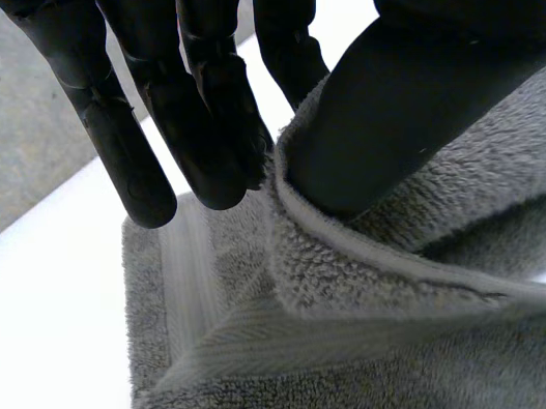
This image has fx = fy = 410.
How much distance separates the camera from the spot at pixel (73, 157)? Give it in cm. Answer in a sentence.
The spot at pixel (73, 157) lies at roughly 59.4 cm from the camera.
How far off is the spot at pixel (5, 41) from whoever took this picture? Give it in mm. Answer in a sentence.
From the viewpoint of this photo, the spot at pixel (5, 41) is 513 mm away.
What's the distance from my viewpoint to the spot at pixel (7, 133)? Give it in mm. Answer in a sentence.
The distance between the lens and the spot at pixel (7, 133) is 543 mm.
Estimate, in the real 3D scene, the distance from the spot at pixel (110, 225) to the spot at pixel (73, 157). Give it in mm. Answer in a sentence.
The estimated distance from the spot at pixel (73, 157) to the spot at pixel (110, 225) is 215 mm.
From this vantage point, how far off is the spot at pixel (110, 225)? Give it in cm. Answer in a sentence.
Along the camera's viewing axis, the spot at pixel (110, 225) is 44.0 cm out.
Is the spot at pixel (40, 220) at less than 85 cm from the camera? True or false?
true
